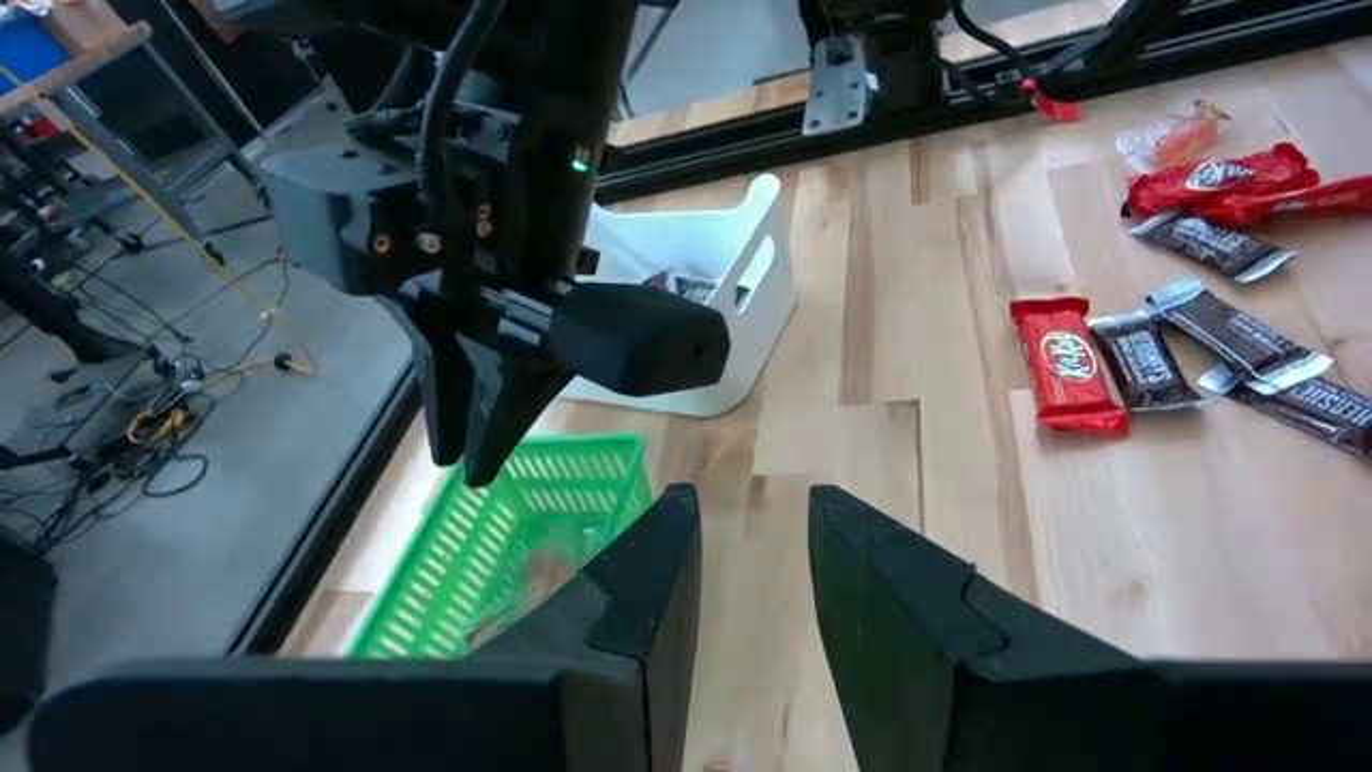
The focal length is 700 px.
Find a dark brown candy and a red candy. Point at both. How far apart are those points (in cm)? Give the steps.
Dark brown candy: at (1150, 382), depth ≈ 31.7 cm
Red candy: at (1079, 408), depth ≈ 32.1 cm
Difference across the image ≈ 3.3 cm
Depth difference = 32.1 - 31.7 = 0.4 cm
Distance = √(difference across the image² + depth difference²) = √(3.3² + 0.4²) = 3.3 cm
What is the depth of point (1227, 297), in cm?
34.5
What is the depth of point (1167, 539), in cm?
27.5
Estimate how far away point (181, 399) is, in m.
2.58
